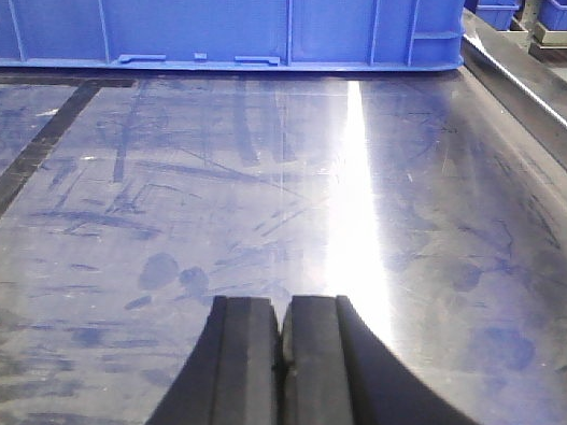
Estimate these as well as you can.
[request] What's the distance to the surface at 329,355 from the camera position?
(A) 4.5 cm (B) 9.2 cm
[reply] (B) 9.2 cm
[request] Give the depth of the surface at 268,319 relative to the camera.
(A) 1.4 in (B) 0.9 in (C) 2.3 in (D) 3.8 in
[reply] (D) 3.8 in
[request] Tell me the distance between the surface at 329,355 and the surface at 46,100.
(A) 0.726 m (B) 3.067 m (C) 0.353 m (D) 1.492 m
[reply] (C) 0.353 m
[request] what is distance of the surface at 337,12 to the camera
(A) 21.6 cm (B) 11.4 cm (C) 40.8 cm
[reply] (C) 40.8 cm
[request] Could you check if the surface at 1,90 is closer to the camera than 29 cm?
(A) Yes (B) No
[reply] (B) No
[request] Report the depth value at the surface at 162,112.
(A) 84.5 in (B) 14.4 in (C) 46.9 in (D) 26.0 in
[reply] (B) 14.4 in
